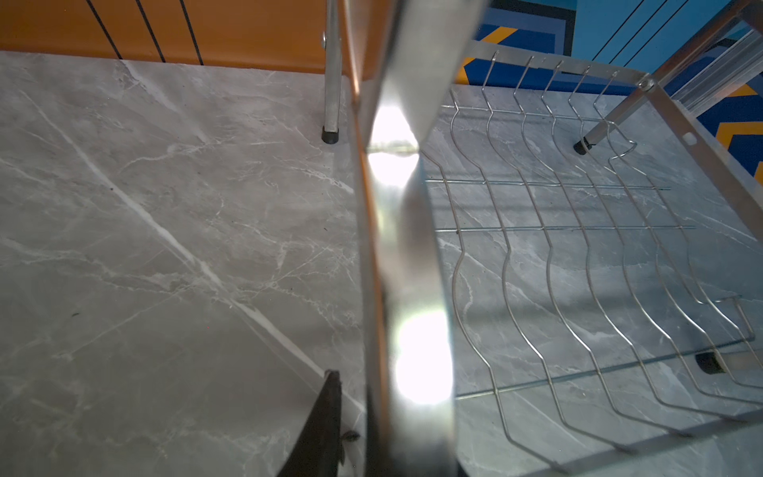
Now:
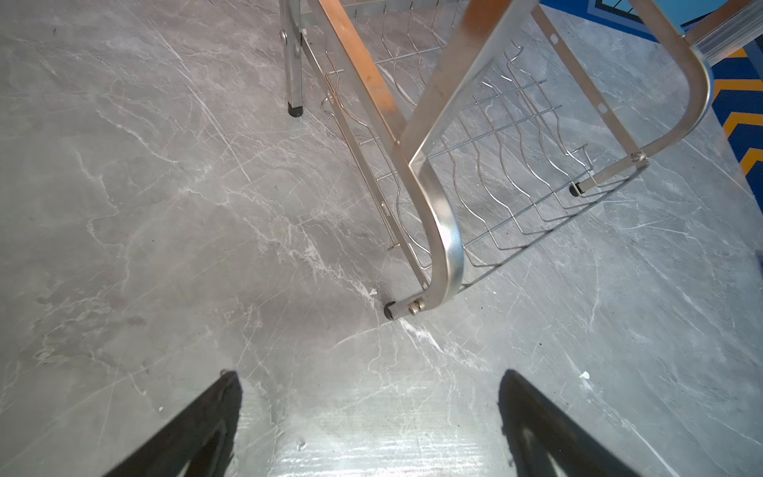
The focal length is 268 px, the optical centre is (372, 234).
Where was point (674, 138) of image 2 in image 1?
out of view
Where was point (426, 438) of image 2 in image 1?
out of view
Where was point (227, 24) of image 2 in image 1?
out of view
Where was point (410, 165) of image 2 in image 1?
moved
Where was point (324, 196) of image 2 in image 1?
out of view
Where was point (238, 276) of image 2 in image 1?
out of view
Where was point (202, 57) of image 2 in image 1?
out of view
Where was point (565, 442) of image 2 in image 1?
on the gripper
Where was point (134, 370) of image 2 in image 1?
out of view
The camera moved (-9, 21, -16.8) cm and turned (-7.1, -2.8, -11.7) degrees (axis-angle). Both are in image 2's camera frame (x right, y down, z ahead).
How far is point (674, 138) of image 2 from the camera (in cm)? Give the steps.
Match in image 1: out of view, so can't triangulate
Estimated depth: about 26.4 cm
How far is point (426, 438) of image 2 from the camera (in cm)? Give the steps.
Match in image 1: out of view, so can't triangulate
Estimated depth: about 23.3 cm
